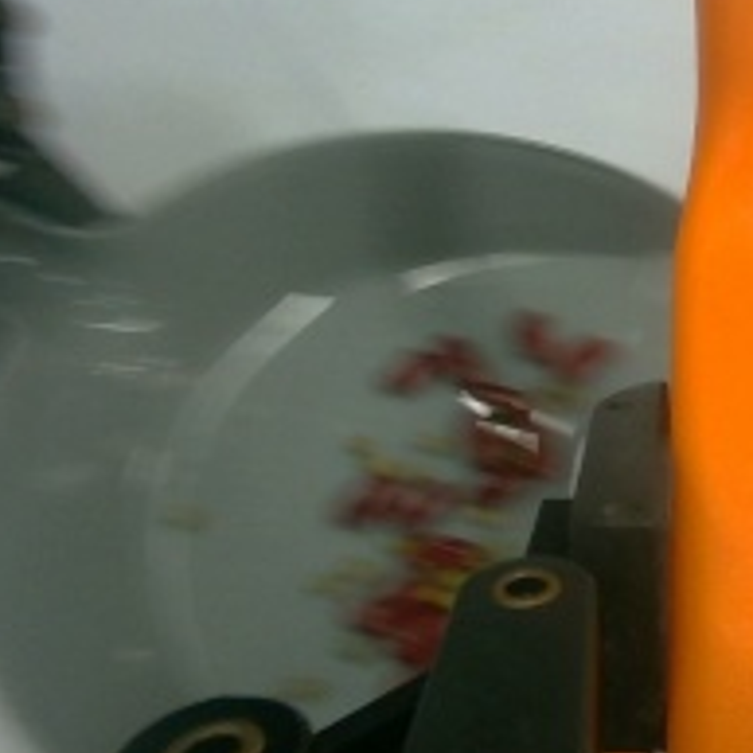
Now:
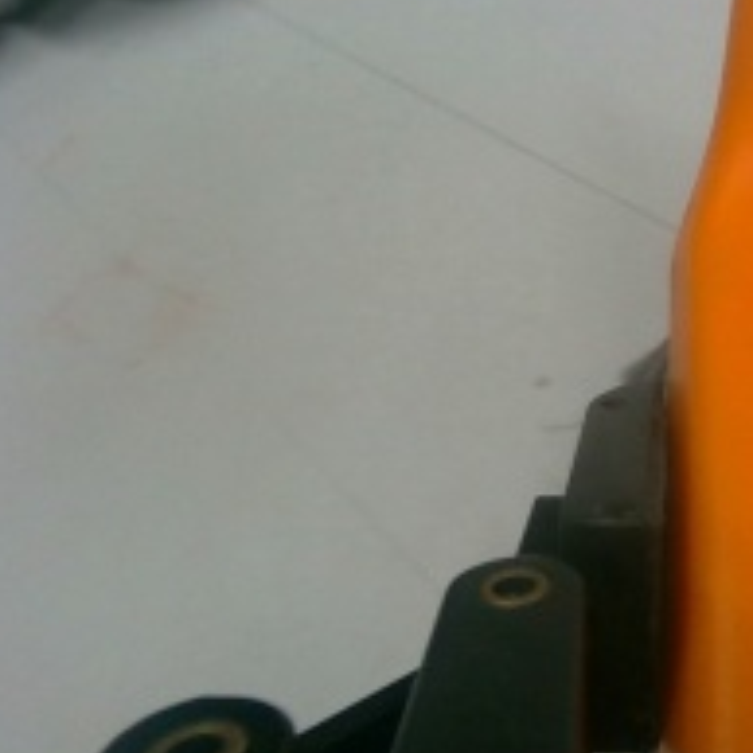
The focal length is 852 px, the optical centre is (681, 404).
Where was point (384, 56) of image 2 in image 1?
hidden
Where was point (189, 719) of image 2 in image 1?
on the gripper
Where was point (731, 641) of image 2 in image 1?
moved
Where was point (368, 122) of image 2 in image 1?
hidden
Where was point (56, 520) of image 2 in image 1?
out of view
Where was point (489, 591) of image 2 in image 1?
on the gripper
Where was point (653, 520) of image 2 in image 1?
on the gripper
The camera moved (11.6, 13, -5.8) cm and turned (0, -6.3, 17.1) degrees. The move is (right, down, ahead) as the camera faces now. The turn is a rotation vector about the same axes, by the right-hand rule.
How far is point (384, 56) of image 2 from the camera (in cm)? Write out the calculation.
Same point in image 1: hidden, so can't triangulate
Estimated depth ≈ 26.1 cm
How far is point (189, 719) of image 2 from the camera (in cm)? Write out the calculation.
Same point in image 1: it moves with the camera, so can't triangulate
Estimated depth ≈ 5.9 cm
